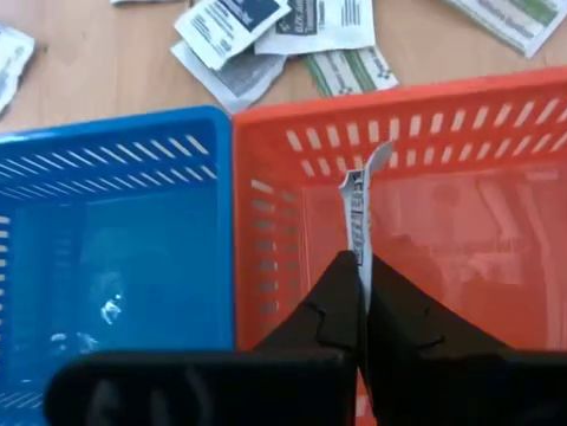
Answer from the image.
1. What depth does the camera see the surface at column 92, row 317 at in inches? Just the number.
7.4
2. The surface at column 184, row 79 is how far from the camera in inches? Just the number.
7.7
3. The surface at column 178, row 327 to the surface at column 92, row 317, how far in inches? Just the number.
1.8
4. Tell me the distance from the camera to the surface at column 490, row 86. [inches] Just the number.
4.2
